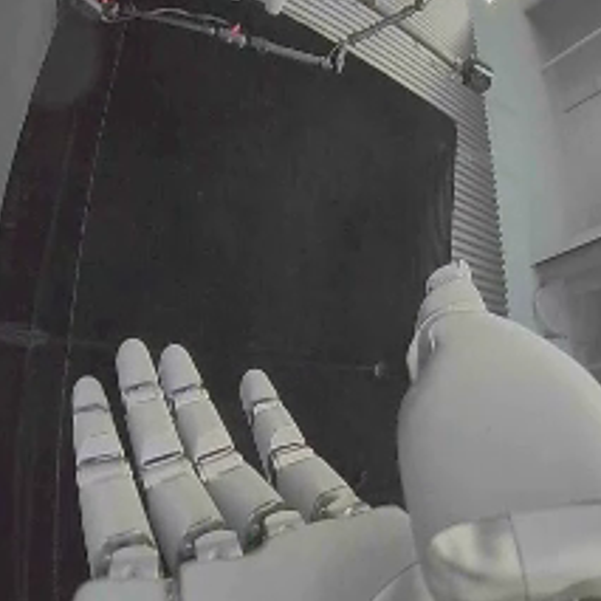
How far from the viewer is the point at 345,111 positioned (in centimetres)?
118.0

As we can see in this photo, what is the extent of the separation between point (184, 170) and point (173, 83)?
197 mm

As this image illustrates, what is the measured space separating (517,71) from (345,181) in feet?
6.66

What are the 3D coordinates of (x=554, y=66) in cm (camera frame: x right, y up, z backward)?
(199.7, 155.3, -238.2)

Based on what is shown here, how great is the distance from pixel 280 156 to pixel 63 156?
571 millimetres

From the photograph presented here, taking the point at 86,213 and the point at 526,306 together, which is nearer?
the point at 86,213

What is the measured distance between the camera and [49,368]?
0.78 metres

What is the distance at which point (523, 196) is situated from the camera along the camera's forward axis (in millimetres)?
2024

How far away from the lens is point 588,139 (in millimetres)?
2168

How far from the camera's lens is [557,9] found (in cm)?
230.1

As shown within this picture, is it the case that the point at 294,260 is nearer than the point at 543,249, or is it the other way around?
the point at 294,260

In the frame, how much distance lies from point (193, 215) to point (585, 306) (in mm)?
2386

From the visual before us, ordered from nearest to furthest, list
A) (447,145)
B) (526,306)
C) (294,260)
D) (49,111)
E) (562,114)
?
1. (49,111)
2. (294,260)
3. (447,145)
4. (526,306)
5. (562,114)

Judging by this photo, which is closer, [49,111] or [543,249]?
[49,111]

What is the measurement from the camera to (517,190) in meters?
2.00

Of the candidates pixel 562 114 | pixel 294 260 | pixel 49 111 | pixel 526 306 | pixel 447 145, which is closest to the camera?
pixel 49 111

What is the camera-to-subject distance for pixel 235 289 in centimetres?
96.9

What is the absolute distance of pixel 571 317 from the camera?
2.03 metres

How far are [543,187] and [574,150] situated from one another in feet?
1.71

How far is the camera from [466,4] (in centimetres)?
200.0

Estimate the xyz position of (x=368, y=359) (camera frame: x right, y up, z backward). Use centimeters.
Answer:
(20.3, -14.5, -113.3)

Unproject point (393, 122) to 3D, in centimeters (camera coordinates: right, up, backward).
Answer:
(32.4, 51.8, -128.5)

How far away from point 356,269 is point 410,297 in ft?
0.73
